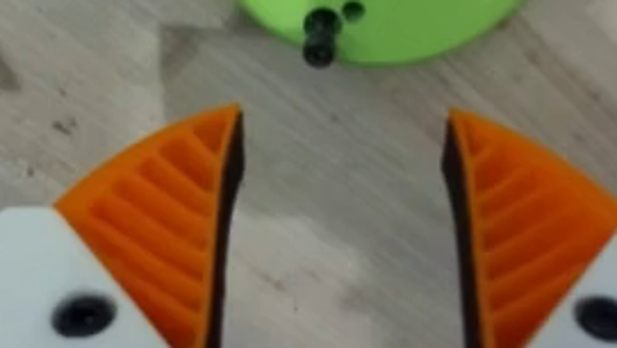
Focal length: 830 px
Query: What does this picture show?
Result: Two orange, ribbed gripper fingers with white mounts are held open above a greyish wood-look surface, with a rounded bright green object bearing a black peg at the top.
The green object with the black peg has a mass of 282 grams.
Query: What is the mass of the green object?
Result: 282 grams
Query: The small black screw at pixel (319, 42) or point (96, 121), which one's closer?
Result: small black screw at pixel (319, 42)
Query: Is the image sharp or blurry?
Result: Somewhat blurry
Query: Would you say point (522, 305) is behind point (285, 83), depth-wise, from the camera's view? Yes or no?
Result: No.
